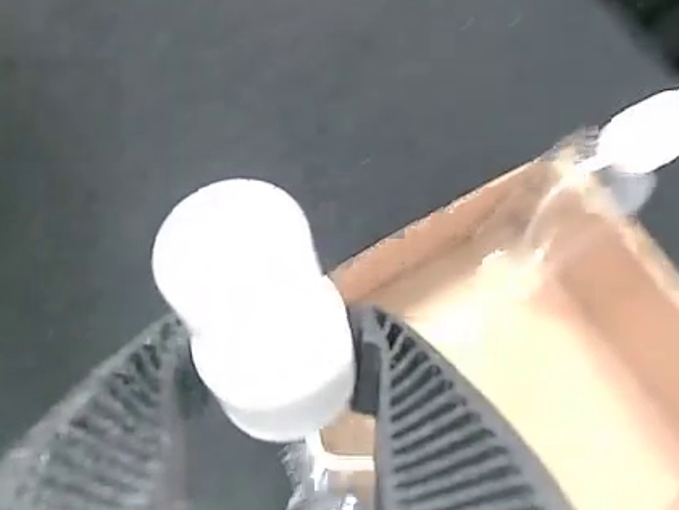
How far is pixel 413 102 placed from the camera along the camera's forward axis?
1.285 feet

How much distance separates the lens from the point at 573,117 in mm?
416

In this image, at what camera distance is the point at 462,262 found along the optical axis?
356 mm

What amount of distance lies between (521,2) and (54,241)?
1.011ft

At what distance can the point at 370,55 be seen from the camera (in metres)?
0.40

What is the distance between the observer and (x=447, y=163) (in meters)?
0.38

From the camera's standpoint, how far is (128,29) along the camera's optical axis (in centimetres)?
36.4

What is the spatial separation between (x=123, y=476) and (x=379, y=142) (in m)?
0.30

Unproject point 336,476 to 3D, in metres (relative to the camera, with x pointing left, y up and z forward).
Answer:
(0.001, -0.082, 0.278)

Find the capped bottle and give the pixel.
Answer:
(660, 125)

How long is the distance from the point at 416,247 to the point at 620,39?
23.4 centimetres

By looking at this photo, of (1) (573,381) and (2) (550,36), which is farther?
(2) (550,36)

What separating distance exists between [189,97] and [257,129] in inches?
1.46

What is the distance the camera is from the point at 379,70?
0.40m

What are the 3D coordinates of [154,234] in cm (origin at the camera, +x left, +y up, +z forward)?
(8.2, 0.9, 32.3)

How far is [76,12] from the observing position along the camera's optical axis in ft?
1.18
